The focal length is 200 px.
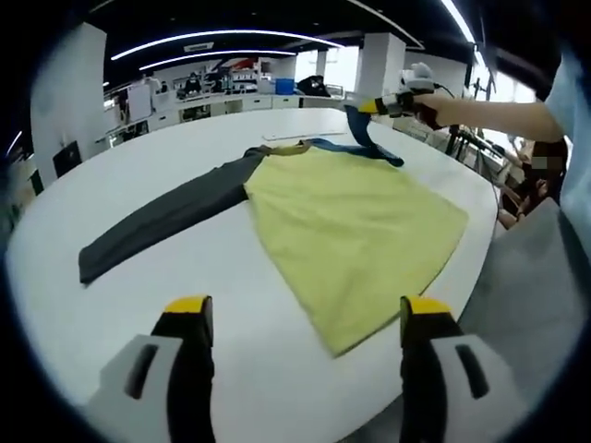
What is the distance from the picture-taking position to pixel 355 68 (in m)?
3.953

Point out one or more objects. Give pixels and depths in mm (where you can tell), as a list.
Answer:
- garment (351,221): 253 mm
- blue sleeve (357,124): 399 mm
- dark grey sleeve (157,221): 222 mm
- white table (111,221)

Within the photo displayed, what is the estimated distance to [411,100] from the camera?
0.952 feet

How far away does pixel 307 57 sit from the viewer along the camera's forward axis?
467.4 cm

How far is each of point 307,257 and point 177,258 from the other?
0.150 meters

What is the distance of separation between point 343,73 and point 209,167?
5.689 m

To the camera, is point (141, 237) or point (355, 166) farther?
point (355, 166)

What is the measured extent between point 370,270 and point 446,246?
0.463 feet

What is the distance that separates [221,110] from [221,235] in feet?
14.808

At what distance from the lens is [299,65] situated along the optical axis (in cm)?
498.6

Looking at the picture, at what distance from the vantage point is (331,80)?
4.629 metres

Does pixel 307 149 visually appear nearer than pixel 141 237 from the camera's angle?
No

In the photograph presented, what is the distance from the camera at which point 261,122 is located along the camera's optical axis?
0.718 metres

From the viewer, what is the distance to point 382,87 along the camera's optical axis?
320.4 cm

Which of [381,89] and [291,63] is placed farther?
[291,63]

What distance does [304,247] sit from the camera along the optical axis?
213 mm

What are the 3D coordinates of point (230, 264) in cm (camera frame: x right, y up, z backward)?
(-7.8, -5.0, -19.0)

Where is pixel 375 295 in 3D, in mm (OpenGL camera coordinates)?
(69, -77, -169)
